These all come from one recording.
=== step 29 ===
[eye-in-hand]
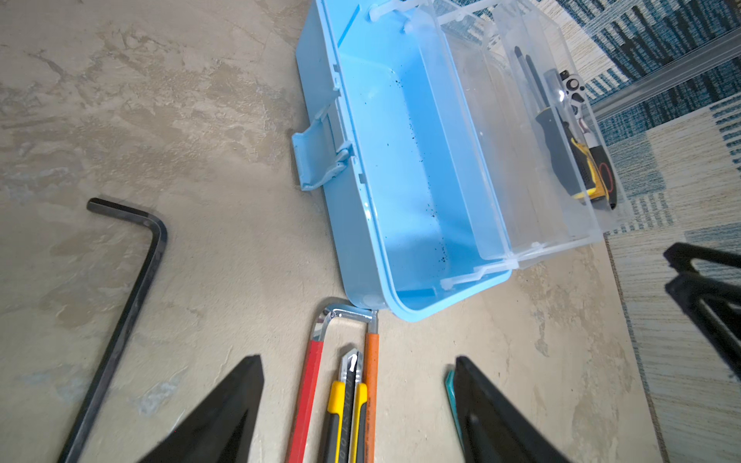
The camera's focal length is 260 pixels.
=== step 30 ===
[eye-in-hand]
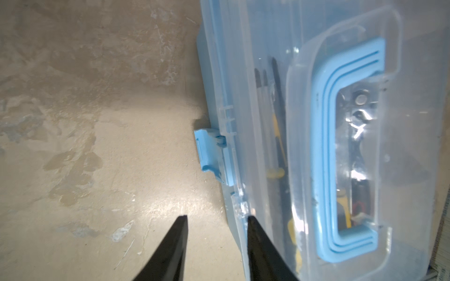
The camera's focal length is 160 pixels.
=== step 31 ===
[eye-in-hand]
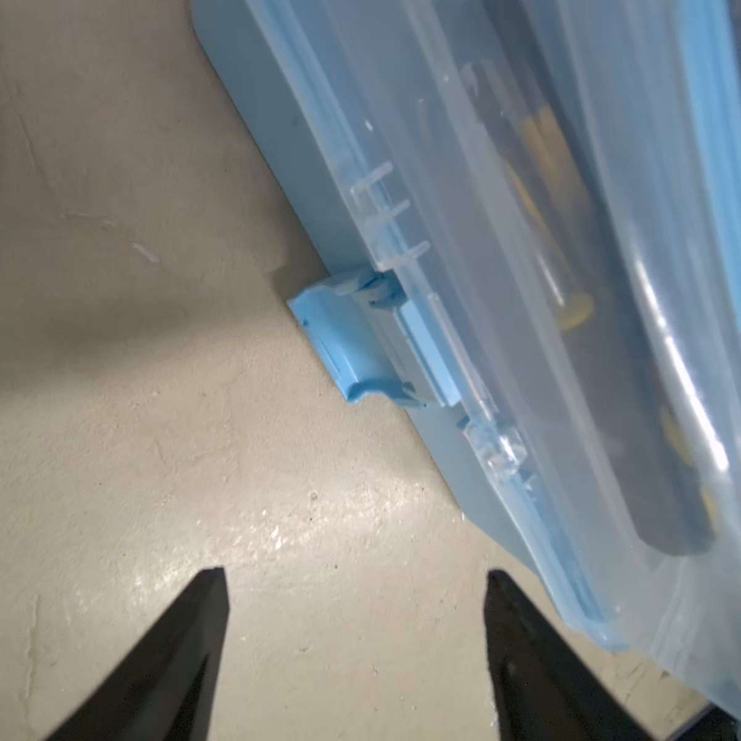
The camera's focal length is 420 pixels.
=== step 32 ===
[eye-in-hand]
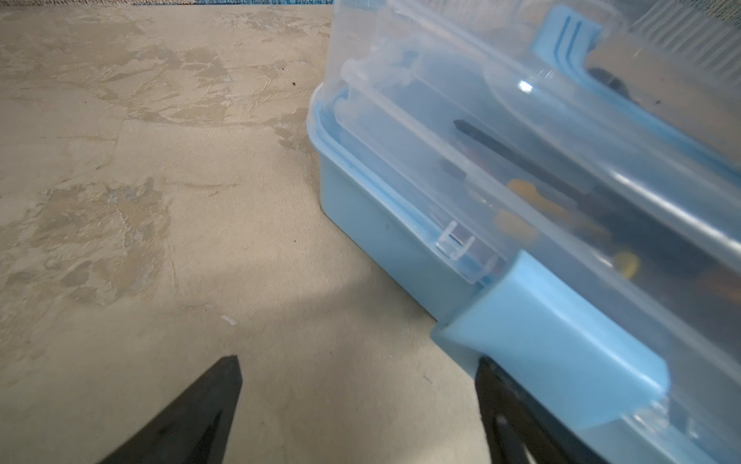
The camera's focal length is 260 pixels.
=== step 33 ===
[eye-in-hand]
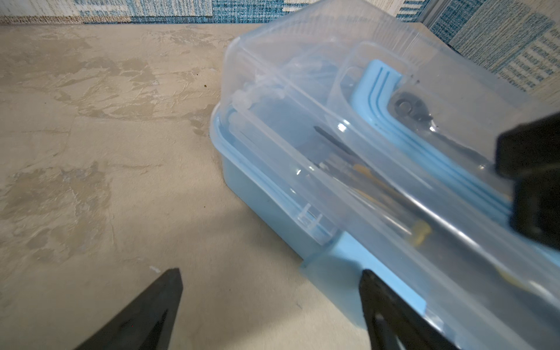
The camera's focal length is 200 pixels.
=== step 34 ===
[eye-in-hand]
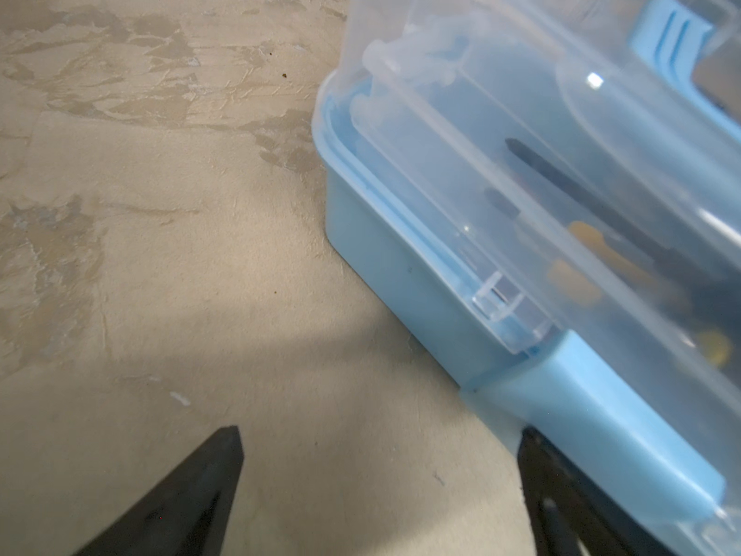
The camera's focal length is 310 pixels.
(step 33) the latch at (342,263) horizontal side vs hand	right
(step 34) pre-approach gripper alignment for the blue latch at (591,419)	0.054m to the right; 0.021m up
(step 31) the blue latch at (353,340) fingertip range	0.085m
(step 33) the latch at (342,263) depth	0.105m
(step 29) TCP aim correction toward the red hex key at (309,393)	0.032m to the left; 0.098m down
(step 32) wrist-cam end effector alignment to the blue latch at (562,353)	0.062m to the right; 0.021m up
